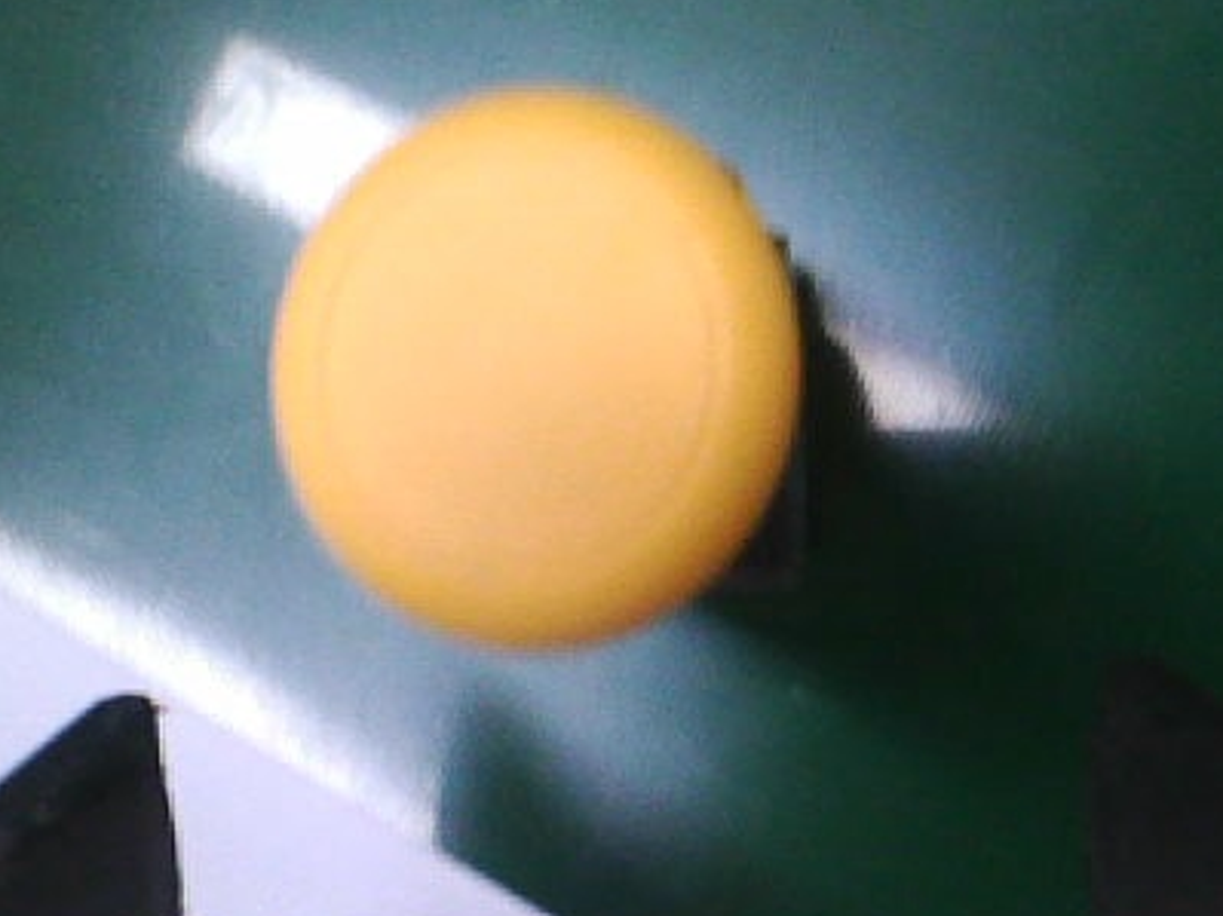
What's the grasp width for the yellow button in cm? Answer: 4.2 cm.
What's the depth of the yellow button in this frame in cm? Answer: 11.4 cm.
